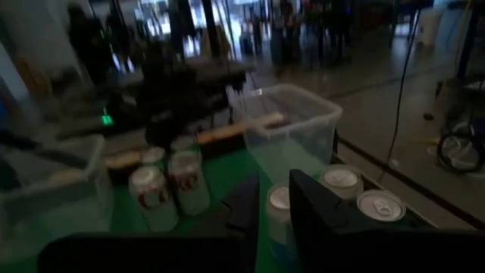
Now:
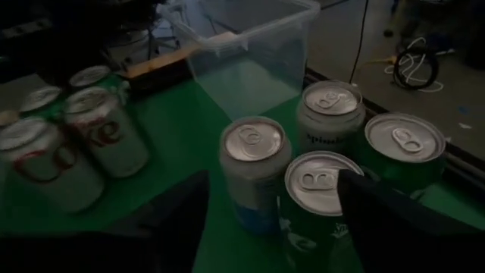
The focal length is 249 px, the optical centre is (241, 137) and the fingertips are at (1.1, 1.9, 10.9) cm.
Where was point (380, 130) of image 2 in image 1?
[367, 199]
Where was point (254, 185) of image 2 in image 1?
[285, 226]
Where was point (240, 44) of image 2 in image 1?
[284, 133]
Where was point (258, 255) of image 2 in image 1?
out of view
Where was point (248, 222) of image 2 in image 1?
[279, 256]
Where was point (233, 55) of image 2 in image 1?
[279, 138]
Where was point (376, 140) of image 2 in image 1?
[363, 205]
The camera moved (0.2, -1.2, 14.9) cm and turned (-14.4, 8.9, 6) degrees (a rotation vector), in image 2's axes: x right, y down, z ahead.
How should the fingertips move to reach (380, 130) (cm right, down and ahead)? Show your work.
In image 1: (367, 199)
Lens distortion: small
Without the rotation = (367, 199) rotated by (14.4, -8.9, -6) degrees = (321, 123)
Shift in x = 321 - 380 = -59 px
Pixels from centre = 321 - 241 = 80 px
Depth = (focal length × move right - pixels from centre × move ahead) / shift = (249 × 0.2 - 80 × 14.9) / (-59) = (49.8 - 1192) / (-59) = -1142.2 / (-59) = 19.4 cm
Right of the camera = (x - centre x) × depth / focal length = (380 - 241) × 19.4 / 249 = 10.8 cm
Down from the camera = (y - centre y) × depth / focal length = (130 - 137) × 19.4 / 249 = -0.5 cm
Offset = (right, down, depth) - fingertips = (10.8, -0.5, 19.4) - (1.1, 1.9, 10.9) = (9.7, -2.4, 8.5) cm
Would the fingertips close on that exact spot? no
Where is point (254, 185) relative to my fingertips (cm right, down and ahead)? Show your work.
In image 1: (285, 226)
Lens distortion: small
Without the rotation = (285, 226) rotated by (14.4, -8.9, -6) degrees = (250, 156)
Shift in y = 156 - 185 = -29 px
Pixels from centre = 156 - 137 = 19 px
Depth = (focal length × move down - pixels from centre × move ahead) / shift = (249 × (-1.2) - 19 × 14.9) / (-29) = (-298.8 - 283.1) / (-29) = -581.9 / (-29) = 20.1 cm
Right of the camera = (x - centre x) × depth / focal length = (254 - 241) × 20.1 / 249 = 1.0 cm
Down from the camera = (y - centre y) × depth / focal length = (185 - 137) × 20.1 / 249 = 3.9 cm
Offset = (right, down, depth) - fingertips = (1.0, 3.9, 20.1) - (1.1, 1.9, 10.9) = (-0.1, 2.0, 9.2) cm
Would the fingertips close on that exact spot? no
